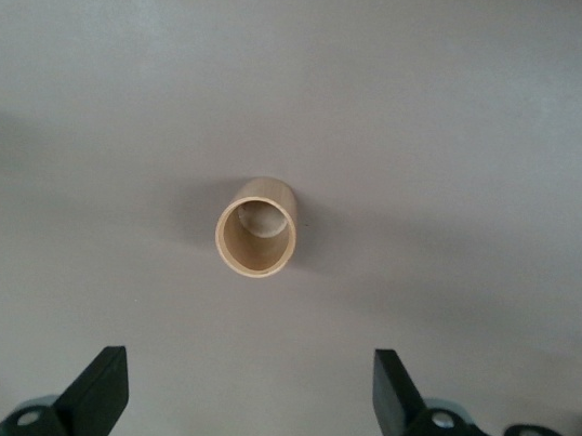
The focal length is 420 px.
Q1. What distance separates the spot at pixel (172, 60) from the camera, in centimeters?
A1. 48.4 centimeters

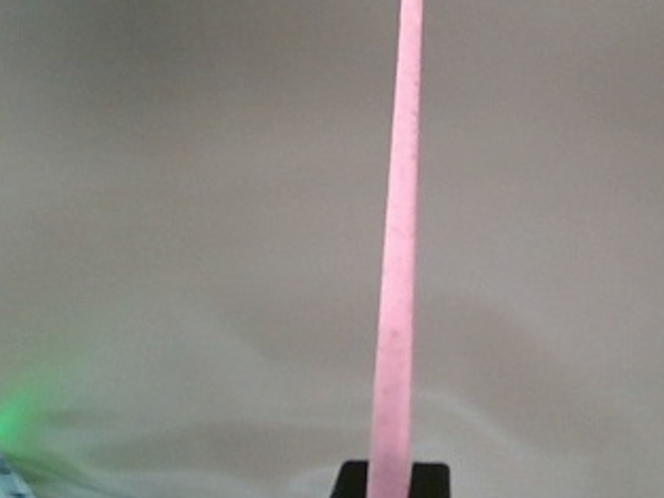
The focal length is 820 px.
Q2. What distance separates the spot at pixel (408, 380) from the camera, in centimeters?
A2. 16.4 centimeters

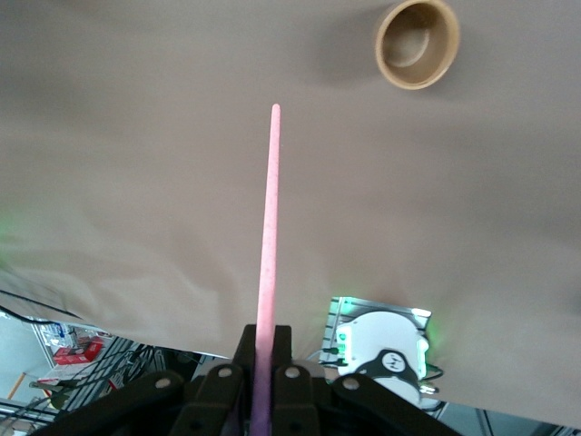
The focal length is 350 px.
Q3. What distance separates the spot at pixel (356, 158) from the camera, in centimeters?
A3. 54.6 centimeters

